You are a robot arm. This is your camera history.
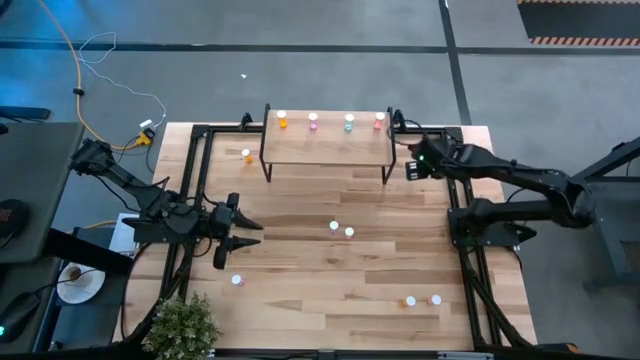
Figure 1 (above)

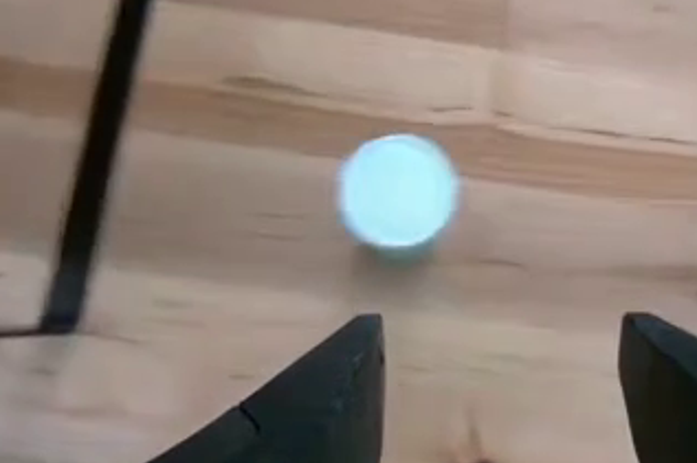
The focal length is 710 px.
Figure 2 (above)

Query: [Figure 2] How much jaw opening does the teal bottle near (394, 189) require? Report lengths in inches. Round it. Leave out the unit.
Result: 1
